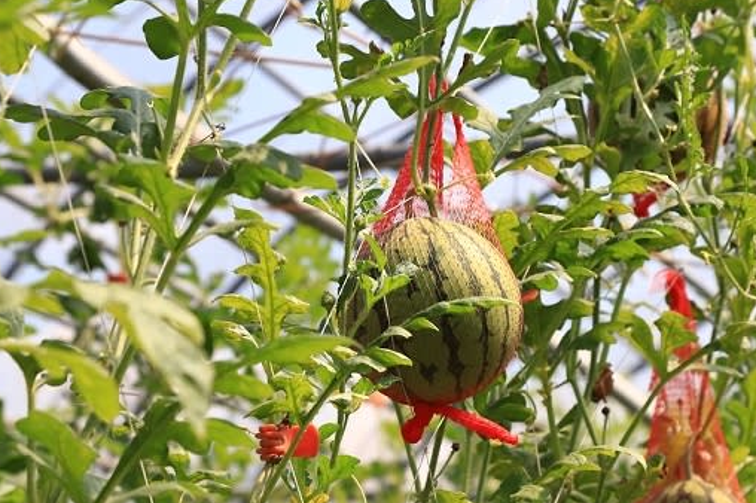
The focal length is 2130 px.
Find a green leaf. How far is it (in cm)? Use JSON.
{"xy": [154, 335], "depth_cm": 141.1}
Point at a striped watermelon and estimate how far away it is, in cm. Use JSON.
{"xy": [457, 334], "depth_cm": 197.7}
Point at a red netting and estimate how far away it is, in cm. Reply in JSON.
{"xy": [450, 209], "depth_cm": 218.2}
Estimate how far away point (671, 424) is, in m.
2.68
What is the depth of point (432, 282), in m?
1.97
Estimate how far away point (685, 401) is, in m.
2.72
